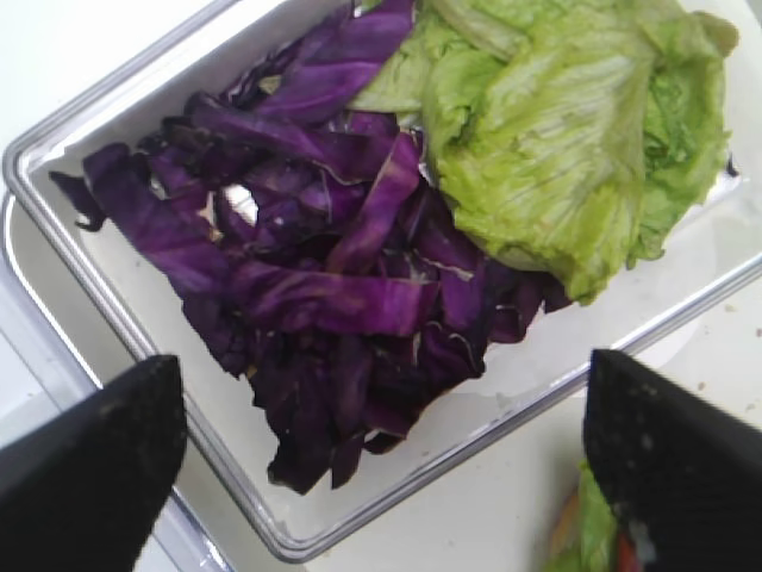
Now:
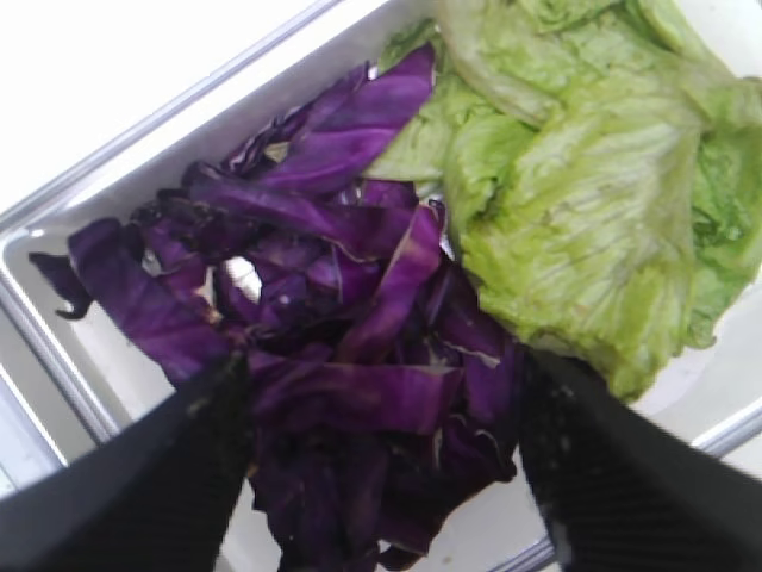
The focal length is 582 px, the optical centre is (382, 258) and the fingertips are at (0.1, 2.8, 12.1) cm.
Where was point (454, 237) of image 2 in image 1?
[432, 162]
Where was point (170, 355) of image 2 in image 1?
[177, 268]
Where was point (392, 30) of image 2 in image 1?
out of view
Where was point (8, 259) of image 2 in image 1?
[32, 175]
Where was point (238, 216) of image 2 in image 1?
[236, 141]
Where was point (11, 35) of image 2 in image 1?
out of view
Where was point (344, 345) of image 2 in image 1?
[333, 257]
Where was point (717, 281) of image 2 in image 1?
[666, 200]
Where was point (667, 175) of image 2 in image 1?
[622, 103]
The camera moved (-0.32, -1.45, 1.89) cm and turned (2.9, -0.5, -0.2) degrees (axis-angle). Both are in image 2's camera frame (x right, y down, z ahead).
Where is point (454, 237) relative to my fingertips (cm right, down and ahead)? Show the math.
Same point in image 1: (432, 162)
Lens distortion: small
Corrected for the turn = (432, 162) rotated by (-2.9, 0.5, 0.2) degrees = (437, 192)
Parallax in y = 192 - 237 = -45 px
Pixels from centre = 192 - 258 = -66 px
Depth = (focal length * move down - pixels from centre * move ahead) / parallax = (582 * (-1.45) - (-66) * 1.89) / (-45) = (-843.9 - (-124.74)) / (-45) = -719.16 / (-45) = 16.0 cm
Right of the camera = (x - centre x) * depth / focal length = (454 - 382) * 16.0 / 582 = 2.0 cm
Down from the camera = (y - centre y) * depth / focal length = (237 - 258) * 16.0 / 582 = -0.6 cm
From the fingertips = (right, down, depth) - fingertips = (2.0, -0.6, 16.0) - (0.1, 2.8, 12.1) = (1.9, -3.4, 3.9) cm
Would the fingertips close on that exact spot? no
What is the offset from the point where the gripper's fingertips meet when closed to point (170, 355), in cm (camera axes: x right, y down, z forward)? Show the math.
Same point in image 1: (177, 268)
Lens distortion: small
Corrected for the turn = (177, 268) rotated by (-2.9, 0.5, 0.2) degrees = (182, 297)
Parallax in y = 297 - 355 = -58 px
Pixels from centre = 297 - 258 = 39 px
Depth = (focal length * move down - pixels from centre * move ahead) / parallax = (582 * (-1.45) - 39 * 1.89) / (-58) = (-843.9 - 73.71) / (-58) = -917.61 / (-58) = 15.8 cm
Right of the camera = (x - centre x) * depth / focal length = (170 - 382) * 15.8 / 582 = -5.8 cm
Down from the camera = (y - centre y) * depth / focal length = (355 - 258) * 15.8 / 582 = 2.6 cm
From the fingertips = (right, down, depth) - fingertips = (-5.8, 2.6, 15.8) - (0.1, 2.8, 12.1) = (-5.9, -0.2, 3.7) cm
Would the fingertips close on that exact spot? no
